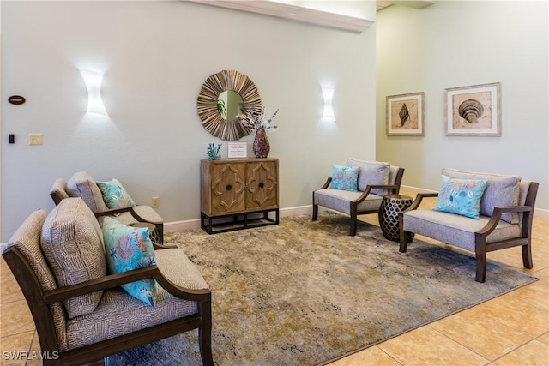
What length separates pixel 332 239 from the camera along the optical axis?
4.12m

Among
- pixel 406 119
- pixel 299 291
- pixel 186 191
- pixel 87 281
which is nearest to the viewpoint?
pixel 87 281

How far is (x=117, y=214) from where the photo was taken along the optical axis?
3.28 meters

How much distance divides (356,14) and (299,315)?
4.88m

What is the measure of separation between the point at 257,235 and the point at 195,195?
3.34 ft

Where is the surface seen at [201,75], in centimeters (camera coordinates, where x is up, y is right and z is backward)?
(140, -96, -443)

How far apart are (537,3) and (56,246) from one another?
6452 mm

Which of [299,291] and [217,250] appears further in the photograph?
[217,250]

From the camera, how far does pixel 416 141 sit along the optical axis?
6.88m

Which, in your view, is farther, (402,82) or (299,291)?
(402,82)

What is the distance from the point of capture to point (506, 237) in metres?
3.09

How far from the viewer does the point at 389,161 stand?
7.46 metres

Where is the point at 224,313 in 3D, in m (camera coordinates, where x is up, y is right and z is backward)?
(-0.93, -0.36, -2.43)

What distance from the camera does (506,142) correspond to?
17.6 ft

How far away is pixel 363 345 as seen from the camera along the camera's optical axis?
2.08 meters

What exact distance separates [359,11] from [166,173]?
398cm

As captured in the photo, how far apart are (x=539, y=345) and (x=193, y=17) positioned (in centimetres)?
466

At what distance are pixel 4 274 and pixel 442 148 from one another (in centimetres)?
668

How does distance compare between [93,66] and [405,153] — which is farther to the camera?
[405,153]

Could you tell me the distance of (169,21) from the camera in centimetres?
419

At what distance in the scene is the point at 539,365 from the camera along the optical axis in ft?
6.22

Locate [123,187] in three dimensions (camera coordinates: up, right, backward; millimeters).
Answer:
(-52, -1823, -4117)

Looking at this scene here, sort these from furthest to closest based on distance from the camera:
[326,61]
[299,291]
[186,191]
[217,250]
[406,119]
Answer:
[406,119] → [326,61] → [186,191] → [217,250] → [299,291]
